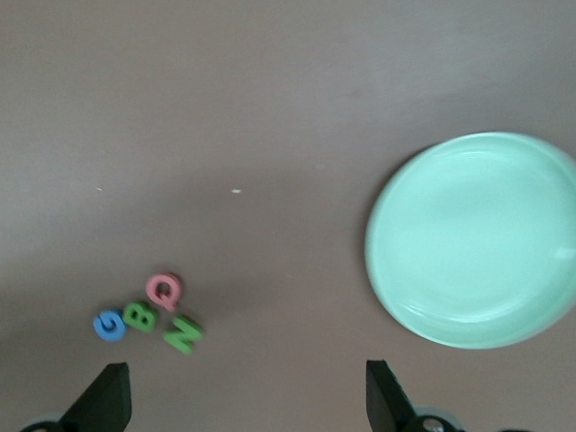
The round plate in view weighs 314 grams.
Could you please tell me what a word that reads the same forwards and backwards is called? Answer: Such a word is called a palindrome.
Taking 20 centimeters as the threshold, is pixel column 204, row 66 beyond it from the camera? Answer: Yes
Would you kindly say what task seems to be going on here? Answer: It looks like the robot may be about to pick up the colourful letters, perhaps to put them on the plate.
Say the depth of pixel column 180, row 212. In centimeters, please. Leave out the unit. Answer: 38.2
Can you tell if the mint green plate at column 484, row 237 is more than 20 centimeters away from the camera? Answer: Yes
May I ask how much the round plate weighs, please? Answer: 314 grams.
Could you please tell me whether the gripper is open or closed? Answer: The gripper is open, with its two jaws well apart.
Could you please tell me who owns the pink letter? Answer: I'm sorry, but I can't tell who owns it from the photo.
